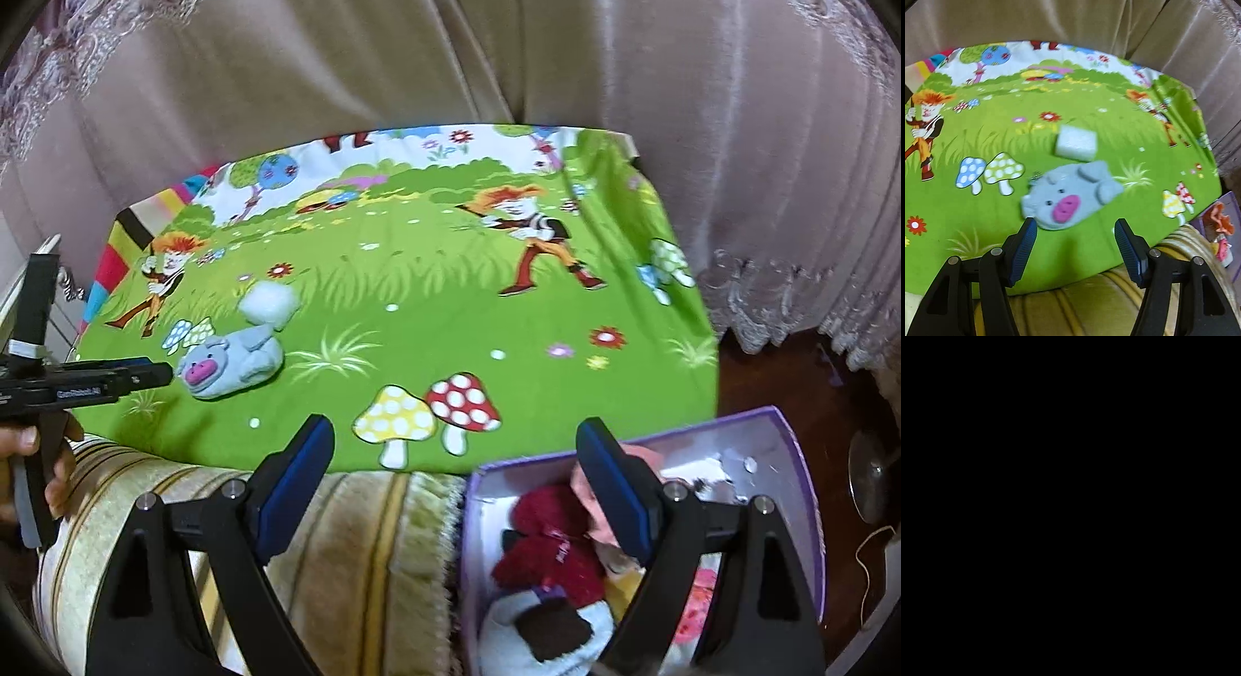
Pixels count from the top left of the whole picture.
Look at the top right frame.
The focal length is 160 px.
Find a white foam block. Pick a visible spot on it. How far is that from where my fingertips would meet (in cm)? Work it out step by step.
Where the fingertips would meet: at (1074, 219), depth ≈ 13.1 cm
White foam block: at (1076, 143), depth ≈ 22.3 cm
Forward = object depth − fingertip depth = 22.3 − 13.1 = 9.2 cm
Right of the fingertips ≈ 0.3 cm
Down from the fingertips ≈ -8.4 cm
Distance = √(forward² + right² + down²) = √(9.2² + 0.3² + (-8.4)²) = 12.5 cm
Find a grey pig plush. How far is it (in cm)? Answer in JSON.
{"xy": [1070, 196], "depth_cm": 17.6}
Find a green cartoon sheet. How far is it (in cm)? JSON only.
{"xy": [974, 227], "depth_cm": 15.7}
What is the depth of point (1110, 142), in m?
0.28
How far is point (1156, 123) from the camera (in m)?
0.37
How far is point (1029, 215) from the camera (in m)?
0.16
